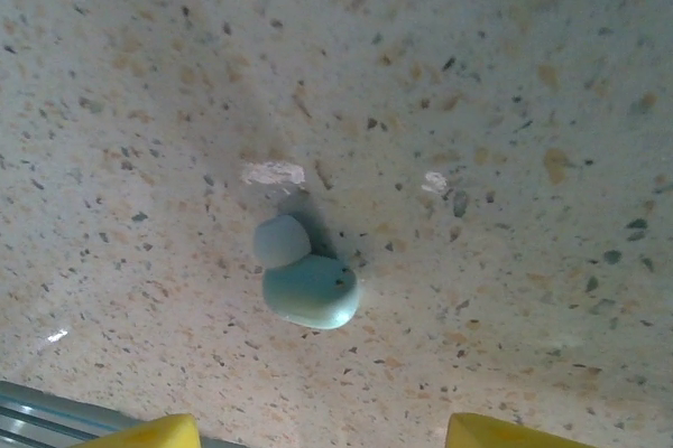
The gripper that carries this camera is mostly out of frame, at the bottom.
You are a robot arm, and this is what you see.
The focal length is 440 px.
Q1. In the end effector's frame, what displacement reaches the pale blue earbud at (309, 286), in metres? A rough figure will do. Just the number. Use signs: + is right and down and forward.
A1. (0.00, -0.03, 0.01)

